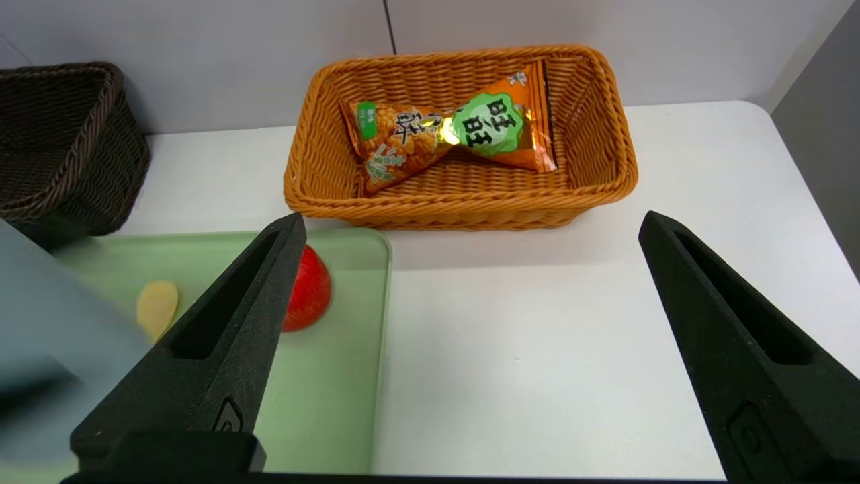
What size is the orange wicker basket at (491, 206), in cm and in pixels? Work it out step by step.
Physical size ≈ 29.3 cm
Opposite edges: (290, 154), (627, 131)
Size in pixels = √((627 − 290)² + (154 − 131)²) = 338 px
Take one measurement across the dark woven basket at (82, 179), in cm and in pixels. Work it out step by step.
Physical size ≈ 18.9 cm
Opposite edges: (74, 64), (74, 237)
Size in pixels = 237 − 64 = 173 px
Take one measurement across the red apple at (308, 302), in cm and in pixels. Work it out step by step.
Physical size ≈ 6.1 cm
Opposite edges: (302, 329), (320, 259)
Size in pixels = √((320 − 302)² + (329 − 259)²) = 72 px
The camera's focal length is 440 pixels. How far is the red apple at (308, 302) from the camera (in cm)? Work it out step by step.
Depth = focal length × physical size ÷ size in pixels = 440 × 6.1 ÷ 72 = 37.3 cm
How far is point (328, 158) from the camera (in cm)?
43.0
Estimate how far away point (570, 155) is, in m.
0.441
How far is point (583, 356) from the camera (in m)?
0.357
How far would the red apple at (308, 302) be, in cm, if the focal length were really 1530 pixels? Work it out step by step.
Depth = focal length × physical size ÷ size in pixels = 1530 × 6.1 ÷ 72 = 129.6 cm
